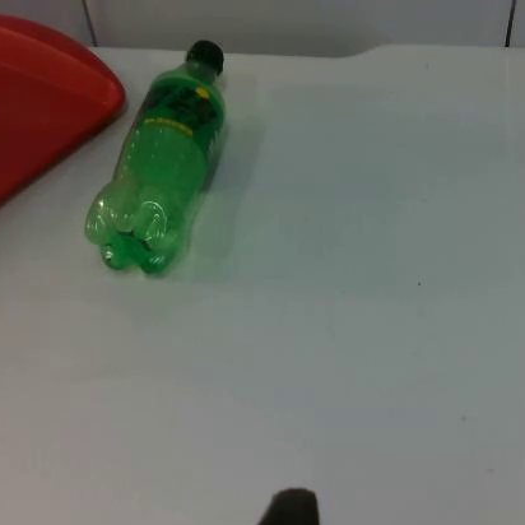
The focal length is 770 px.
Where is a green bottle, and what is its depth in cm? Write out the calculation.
Pixel: (142, 215)
Edges: (127, 137), (205, 177)
Span in the image = √((205 − 127)² + (177 − 137)²) = 88 px
Real span ≈ 5.9 cm
Depth = focal length × real span ÷ span in the image = 770 × 5.9 ÷ 88 = 51.6 cm
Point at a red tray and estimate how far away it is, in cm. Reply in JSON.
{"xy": [31, 94], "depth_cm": 66.9}
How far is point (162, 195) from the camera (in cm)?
51.8
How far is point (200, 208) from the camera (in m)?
0.58
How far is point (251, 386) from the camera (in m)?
0.47
